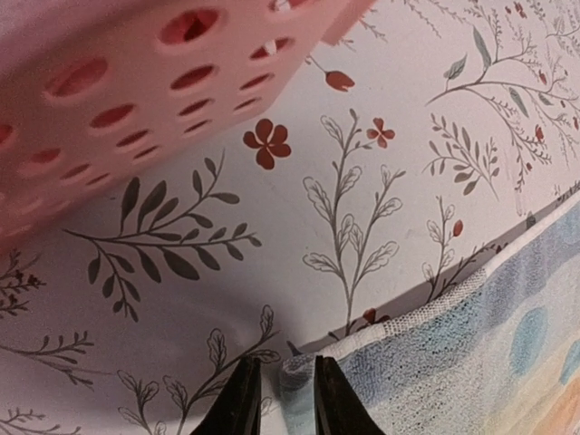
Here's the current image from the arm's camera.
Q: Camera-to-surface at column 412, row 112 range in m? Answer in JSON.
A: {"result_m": 0.121}
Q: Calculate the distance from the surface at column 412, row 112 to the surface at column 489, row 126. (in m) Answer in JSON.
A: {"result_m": 0.053}
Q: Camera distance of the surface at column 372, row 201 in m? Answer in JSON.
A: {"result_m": 0.114}
